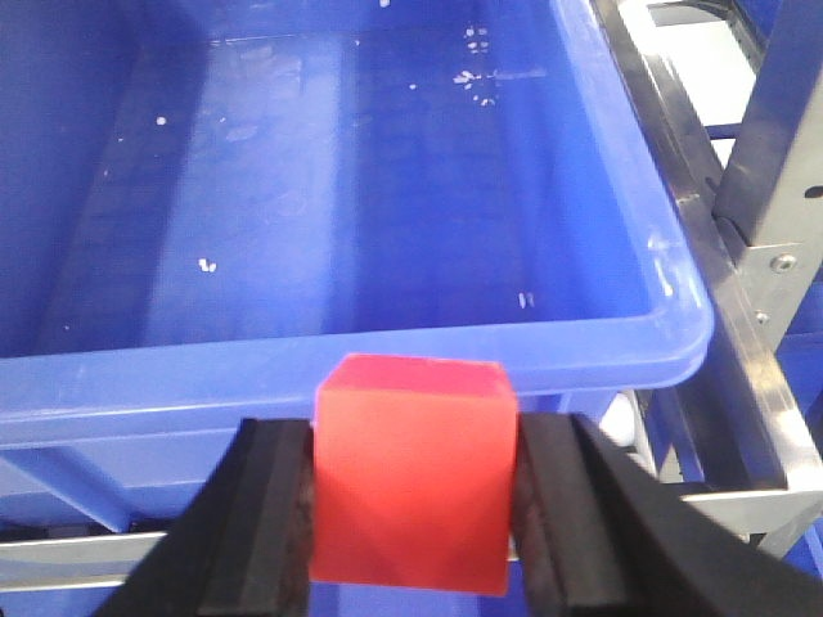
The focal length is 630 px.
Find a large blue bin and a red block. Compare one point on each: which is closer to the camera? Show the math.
Large blue bin: pixel (284, 185), depth ≈ 47.7 cm
Red block: pixel (416, 433), depth ≈ 10.1 cm
Comparison: 10.1 < 47.7
Closer: red block
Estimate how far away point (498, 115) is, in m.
0.510
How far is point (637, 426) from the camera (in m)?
0.365
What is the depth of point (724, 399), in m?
0.362
